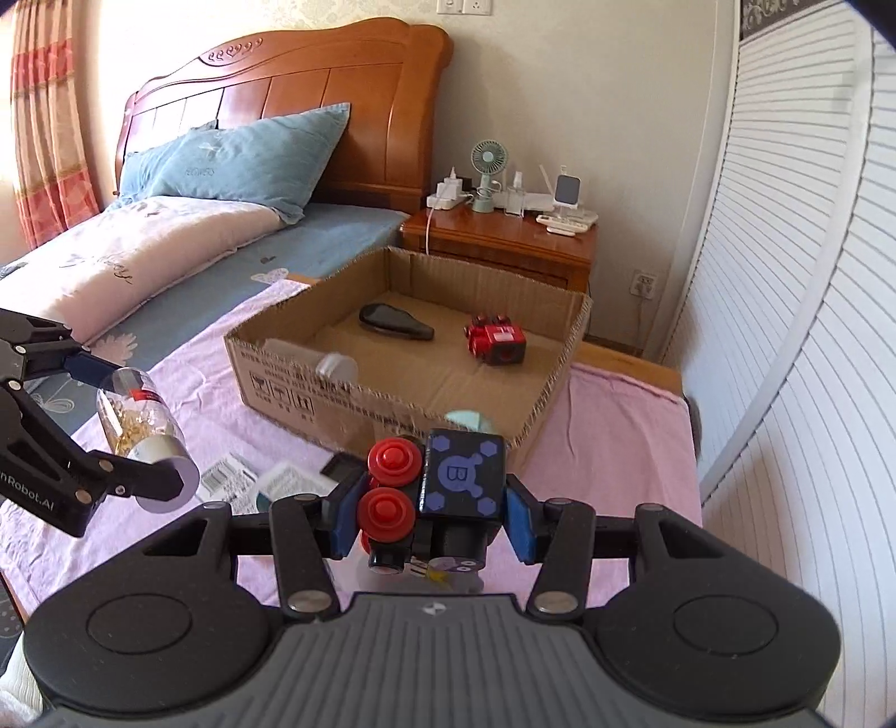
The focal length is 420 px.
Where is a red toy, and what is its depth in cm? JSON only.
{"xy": [496, 342], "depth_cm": 39.0}
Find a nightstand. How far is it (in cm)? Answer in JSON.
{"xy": [521, 246], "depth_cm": 91.6}
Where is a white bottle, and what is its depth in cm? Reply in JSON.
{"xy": [514, 205], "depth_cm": 108.5}
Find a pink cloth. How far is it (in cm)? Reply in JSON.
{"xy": [614, 446], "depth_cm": 34.2}
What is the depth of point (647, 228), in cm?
112.0
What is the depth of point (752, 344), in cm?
61.2
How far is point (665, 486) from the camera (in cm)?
30.2
